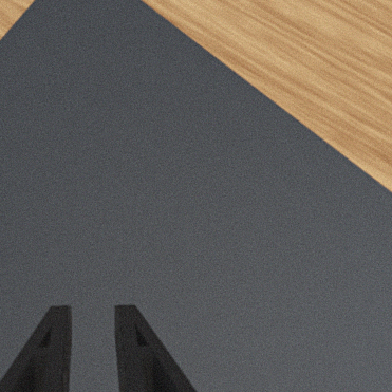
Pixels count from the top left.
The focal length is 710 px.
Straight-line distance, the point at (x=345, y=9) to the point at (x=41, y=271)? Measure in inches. Straight line: 6 in.
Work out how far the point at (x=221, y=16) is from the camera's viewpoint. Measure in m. It's roughly 0.26 m from the lens.
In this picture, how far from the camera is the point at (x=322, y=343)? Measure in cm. Close to 25 cm.
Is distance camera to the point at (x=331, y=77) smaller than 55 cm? Yes.
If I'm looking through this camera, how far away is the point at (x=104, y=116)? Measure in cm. Roughly 25 cm.
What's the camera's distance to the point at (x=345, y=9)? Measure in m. Roughly 0.27 m.
